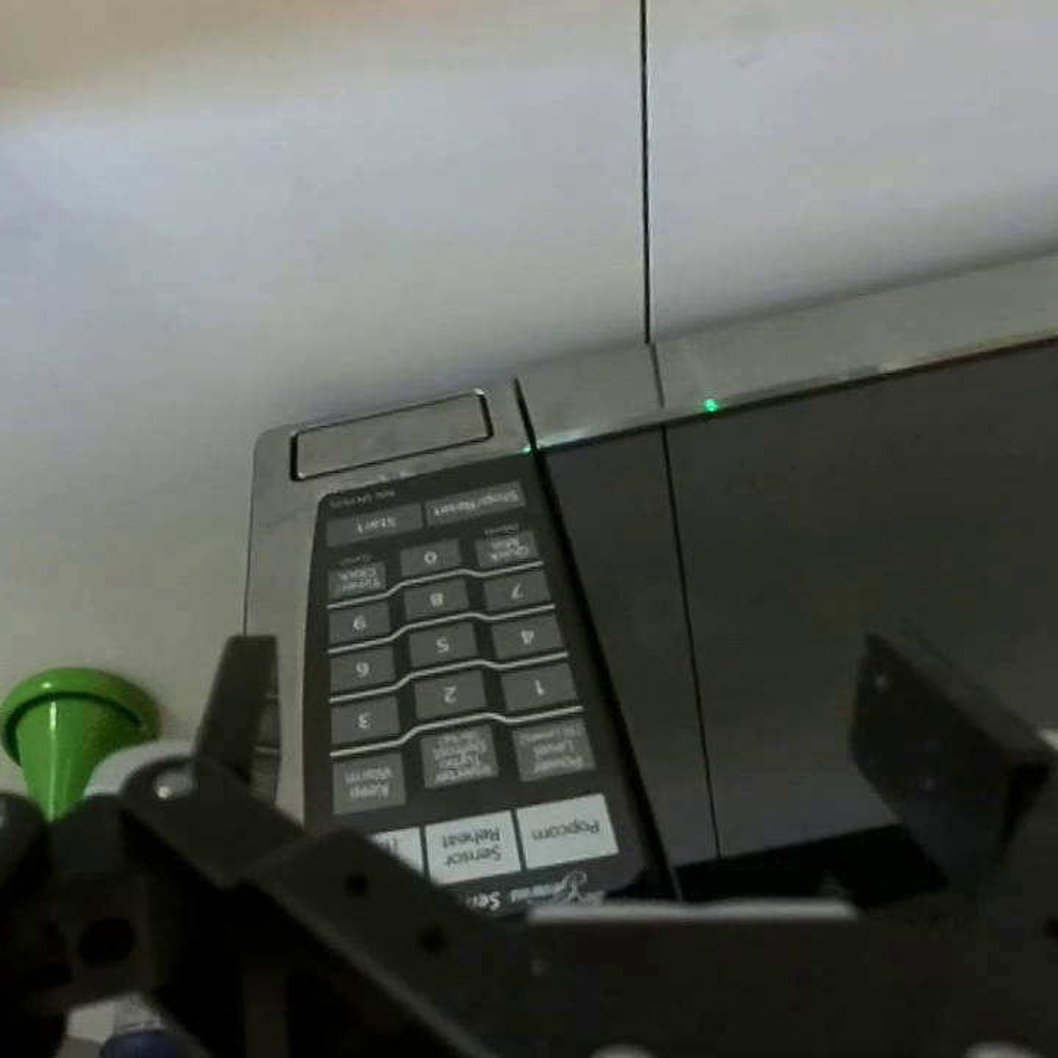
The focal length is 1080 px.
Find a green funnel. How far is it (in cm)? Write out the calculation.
Location: (80, 714)
Edges: (21, 766), (124, 678)
Size in pixels = √((124 - 21)² + (766 - 678)²) = 135 px
Actual size ≈ 5.8 cm
Depth = focal length × actual size / size in pixels = 1080 × 5.8 / 135 = 46.4 cm
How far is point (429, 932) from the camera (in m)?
0.085
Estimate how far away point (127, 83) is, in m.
0.318
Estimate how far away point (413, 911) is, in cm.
8.8
